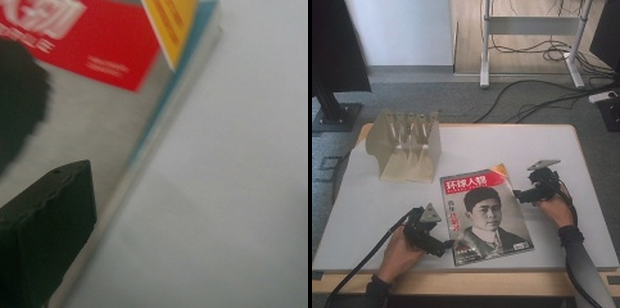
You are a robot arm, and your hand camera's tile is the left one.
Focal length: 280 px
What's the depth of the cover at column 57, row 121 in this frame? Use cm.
13.7 cm.
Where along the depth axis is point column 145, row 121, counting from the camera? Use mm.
132 mm.
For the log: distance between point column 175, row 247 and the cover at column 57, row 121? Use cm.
7.9 cm.
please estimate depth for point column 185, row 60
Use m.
0.139 m.
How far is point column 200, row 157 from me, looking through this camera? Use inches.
4.8 in.
